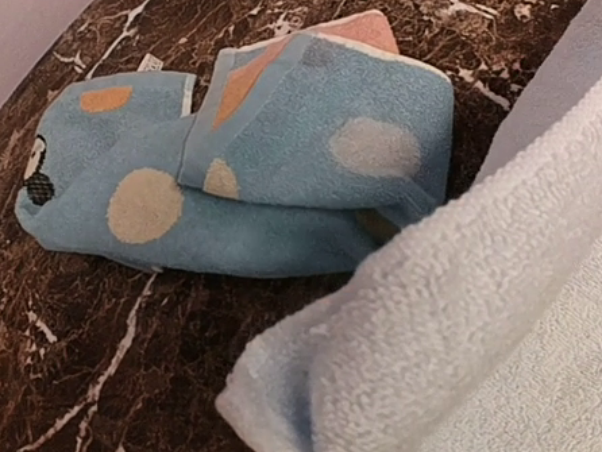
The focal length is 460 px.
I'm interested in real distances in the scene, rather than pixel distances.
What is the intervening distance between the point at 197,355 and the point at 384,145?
0.145 meters

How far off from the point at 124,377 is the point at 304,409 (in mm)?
202

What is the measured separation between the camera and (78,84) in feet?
1.017

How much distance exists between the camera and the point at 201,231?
0.231 m

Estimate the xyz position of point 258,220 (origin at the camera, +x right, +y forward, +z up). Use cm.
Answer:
(-2.1, 22.4, 0.3)

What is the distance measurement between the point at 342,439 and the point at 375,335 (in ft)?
0.065

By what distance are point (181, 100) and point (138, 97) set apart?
0.101ft

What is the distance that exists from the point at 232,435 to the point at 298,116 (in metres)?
0.165

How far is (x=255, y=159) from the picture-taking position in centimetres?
22.2

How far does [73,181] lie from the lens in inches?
10.39

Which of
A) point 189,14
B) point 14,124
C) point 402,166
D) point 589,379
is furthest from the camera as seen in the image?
point 14,124

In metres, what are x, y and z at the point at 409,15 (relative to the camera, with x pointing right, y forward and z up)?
(0.069, 0.273, 0.136)

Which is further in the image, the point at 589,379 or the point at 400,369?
the point at 589,379

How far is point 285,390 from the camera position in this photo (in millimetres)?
85

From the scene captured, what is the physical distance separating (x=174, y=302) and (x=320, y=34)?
178mm

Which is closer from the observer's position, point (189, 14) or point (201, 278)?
point (201, 278)

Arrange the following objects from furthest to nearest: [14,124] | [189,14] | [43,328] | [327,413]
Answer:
[14,124] > [189,14] > [43,328] > [327,413]

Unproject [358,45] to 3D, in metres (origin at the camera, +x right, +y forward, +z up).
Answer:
(0.032, 0.253, 0.105)

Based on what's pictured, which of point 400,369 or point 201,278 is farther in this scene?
point 201,278

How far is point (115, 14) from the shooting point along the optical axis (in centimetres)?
38.0

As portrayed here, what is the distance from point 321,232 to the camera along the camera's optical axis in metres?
0.216

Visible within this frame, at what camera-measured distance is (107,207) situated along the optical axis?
0.808 feet

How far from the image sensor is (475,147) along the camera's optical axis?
229 millimetres
